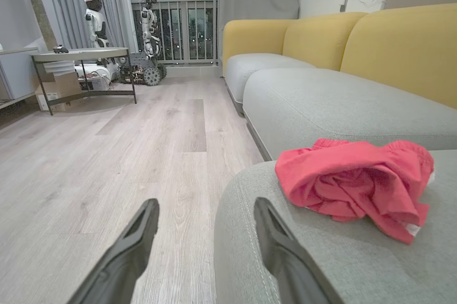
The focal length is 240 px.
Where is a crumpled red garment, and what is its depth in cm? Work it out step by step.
Pixel: (353, 186)
Edge pixels: (341, 221), (367, 142)
Size in the image = √((367 − 341)² + (221 − 142)²) = 83 px
True size ≈ 10.4 cm
Depth = focal length × true size / size in the image = 240 × 10.4 / 83 = 30.1 cm
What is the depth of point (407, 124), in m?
0.639
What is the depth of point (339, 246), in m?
0.277
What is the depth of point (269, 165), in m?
0.477
